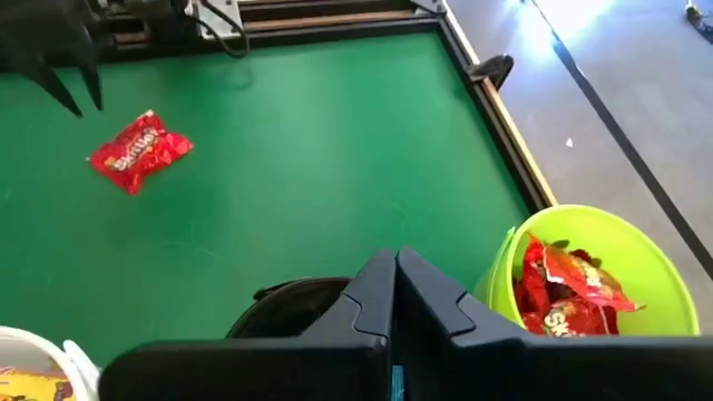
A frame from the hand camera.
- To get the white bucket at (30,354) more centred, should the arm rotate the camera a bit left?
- Yes
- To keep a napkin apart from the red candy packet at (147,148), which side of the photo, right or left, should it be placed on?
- Right
